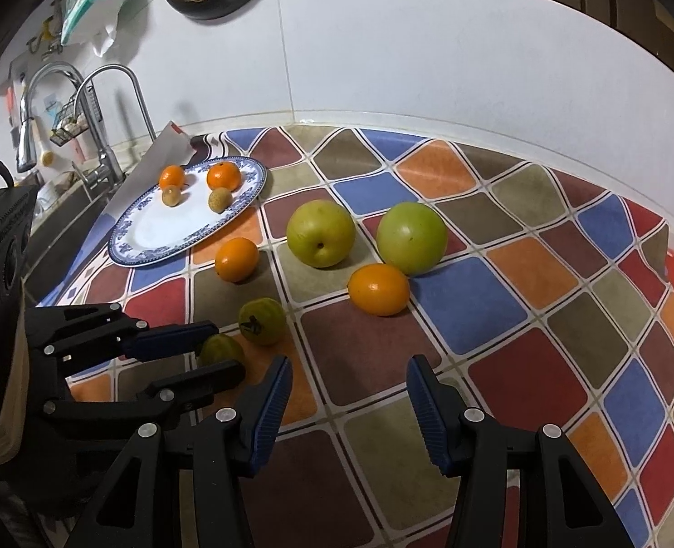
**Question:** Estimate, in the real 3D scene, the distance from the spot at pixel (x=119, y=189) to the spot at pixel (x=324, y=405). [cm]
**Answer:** It's about 43 centimetres.

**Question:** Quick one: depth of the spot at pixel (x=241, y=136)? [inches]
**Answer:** It's about 14 inches away.

